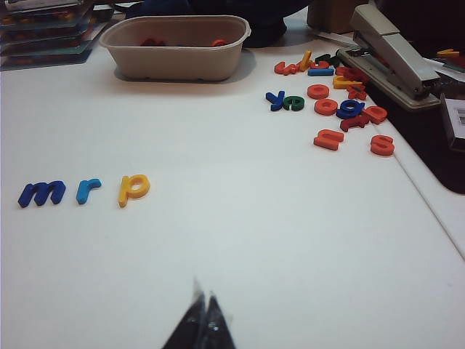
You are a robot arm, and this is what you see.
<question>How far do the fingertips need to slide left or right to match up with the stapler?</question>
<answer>My estimate is 17.2 cm right.</answer>
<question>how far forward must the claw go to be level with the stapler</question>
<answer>About 30.5 cm along the axis.</answer>
